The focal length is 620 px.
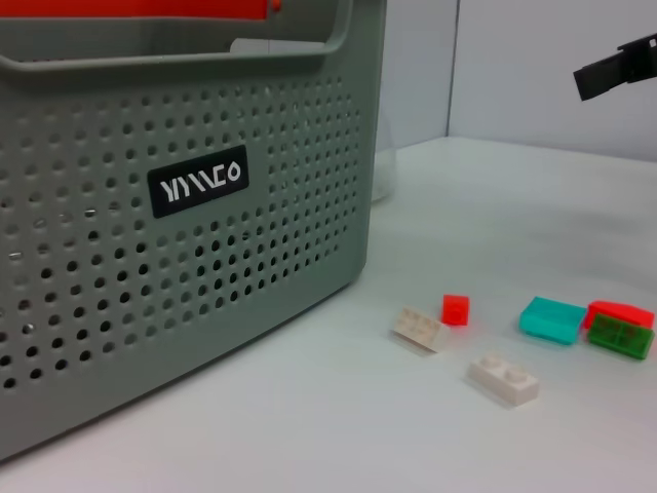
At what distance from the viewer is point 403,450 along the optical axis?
0.274 m

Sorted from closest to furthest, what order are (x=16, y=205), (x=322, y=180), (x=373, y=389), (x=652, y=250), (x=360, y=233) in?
(x=16, y=205) < (x=373, y=389) < (x=322, y=180) < (x=360, y=233) < (x=652, y=250)

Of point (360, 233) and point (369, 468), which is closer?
point (369, 468)

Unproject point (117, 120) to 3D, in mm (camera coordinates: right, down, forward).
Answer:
(-81, -52, 251)

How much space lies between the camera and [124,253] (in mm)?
267

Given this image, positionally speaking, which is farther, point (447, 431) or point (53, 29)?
point (53, 29)

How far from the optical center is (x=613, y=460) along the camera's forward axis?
269mm

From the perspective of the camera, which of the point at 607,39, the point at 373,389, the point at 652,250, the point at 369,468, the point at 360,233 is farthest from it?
the point at 607,39

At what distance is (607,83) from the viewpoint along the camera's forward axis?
0.378 metres

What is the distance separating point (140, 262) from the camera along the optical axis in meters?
0.274

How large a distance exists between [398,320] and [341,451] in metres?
0.113

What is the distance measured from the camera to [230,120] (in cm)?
29.4

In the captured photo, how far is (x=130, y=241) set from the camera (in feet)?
0.880

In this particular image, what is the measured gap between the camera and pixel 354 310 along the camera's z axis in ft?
1.314

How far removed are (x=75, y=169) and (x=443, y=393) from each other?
0.200m

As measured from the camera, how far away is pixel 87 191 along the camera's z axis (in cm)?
24.9

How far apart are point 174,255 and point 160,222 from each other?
1.8 centimetres

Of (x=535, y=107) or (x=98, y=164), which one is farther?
(x=535, y=107)

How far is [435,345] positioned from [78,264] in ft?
0.635

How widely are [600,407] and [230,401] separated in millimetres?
179

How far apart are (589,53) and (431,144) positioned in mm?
235

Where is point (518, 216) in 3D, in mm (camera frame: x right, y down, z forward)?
(186, -33, 593)

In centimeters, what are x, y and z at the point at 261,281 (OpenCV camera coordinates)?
(-3.3, 1.7, 34.3)
